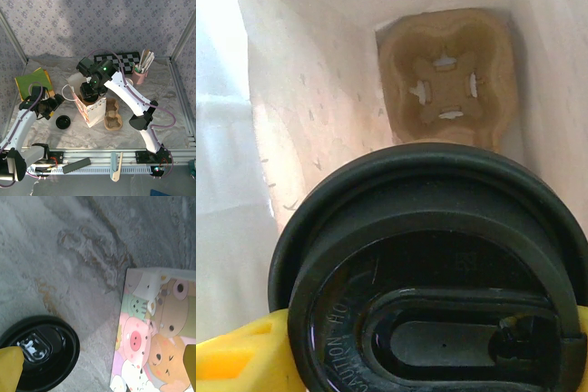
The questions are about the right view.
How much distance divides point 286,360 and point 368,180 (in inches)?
1.78

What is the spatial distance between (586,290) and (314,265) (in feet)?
0.234

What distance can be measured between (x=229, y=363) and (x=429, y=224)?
49mm

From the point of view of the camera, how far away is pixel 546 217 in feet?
0.282

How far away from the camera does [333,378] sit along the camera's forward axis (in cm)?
8.6

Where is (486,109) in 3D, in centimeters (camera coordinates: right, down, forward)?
(8.5, -7.8, 31.3)

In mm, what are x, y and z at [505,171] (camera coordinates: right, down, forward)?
(27, -6, 81)

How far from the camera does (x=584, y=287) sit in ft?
0.299

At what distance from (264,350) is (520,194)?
6.6cm

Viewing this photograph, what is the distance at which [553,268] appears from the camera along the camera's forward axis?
0.235ft

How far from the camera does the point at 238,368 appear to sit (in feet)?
0.224

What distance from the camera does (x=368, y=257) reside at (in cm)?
7.8

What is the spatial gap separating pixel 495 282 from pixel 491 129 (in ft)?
0.851

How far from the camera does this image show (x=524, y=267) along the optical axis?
0.074 metres

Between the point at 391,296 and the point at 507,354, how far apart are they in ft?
0.102

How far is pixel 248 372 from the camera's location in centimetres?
6.8

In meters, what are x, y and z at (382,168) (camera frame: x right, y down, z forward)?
(-0.002, -0.006, 0.083)

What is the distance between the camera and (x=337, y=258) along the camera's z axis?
0.249 ft
